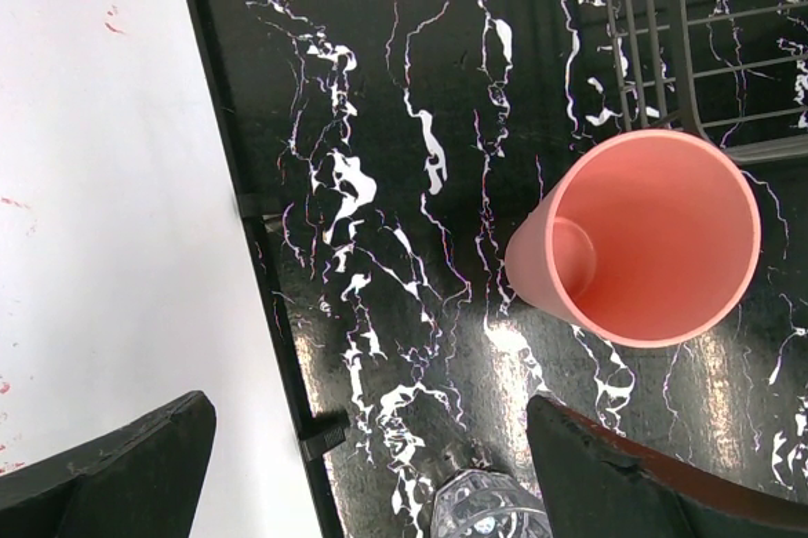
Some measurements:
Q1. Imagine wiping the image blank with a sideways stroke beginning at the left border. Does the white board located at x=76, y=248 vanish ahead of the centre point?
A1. yes

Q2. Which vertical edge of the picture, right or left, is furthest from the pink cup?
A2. left

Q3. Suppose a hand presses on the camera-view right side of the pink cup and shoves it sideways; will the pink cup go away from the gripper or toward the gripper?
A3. toward the gripper

